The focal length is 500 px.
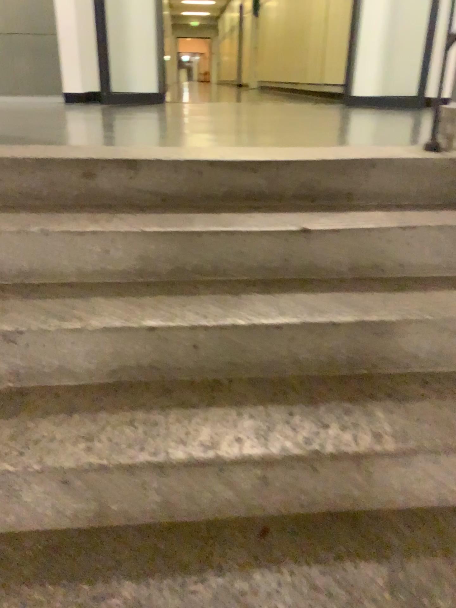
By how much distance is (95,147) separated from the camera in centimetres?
182

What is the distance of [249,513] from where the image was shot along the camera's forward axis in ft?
3.52

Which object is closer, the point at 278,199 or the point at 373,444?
the point at 373,444

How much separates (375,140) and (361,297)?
1348 mm

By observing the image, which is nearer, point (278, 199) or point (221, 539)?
point (221, 539)

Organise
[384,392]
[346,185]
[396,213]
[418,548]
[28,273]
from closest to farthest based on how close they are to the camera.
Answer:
[418,548]
[384,392]
[28,273]
[396,213]
[346,185]

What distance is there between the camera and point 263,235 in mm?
1474

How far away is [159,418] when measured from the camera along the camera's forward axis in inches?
45.1

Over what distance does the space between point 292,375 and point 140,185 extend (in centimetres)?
83

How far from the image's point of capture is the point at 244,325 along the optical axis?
4.14ft

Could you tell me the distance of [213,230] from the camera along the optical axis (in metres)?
1.46

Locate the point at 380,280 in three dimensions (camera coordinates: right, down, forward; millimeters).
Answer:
(466, -52, 1520)

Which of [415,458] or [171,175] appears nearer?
[415,458]

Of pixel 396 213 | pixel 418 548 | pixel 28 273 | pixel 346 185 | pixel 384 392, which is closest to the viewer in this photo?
pixel 418 548

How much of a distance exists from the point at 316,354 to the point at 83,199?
92 centimetres

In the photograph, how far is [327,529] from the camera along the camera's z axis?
1.05 meters

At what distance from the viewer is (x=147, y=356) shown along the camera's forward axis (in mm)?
1257

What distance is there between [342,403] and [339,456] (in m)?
0.18

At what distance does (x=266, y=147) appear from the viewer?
1939 millimetres

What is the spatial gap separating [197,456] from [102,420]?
0.81 ft

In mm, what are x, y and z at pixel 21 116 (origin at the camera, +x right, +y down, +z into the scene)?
(-1107, -974, 2686)

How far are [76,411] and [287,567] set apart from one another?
571mm

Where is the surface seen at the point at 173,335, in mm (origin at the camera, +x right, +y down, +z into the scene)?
(-134, 94, 1244)
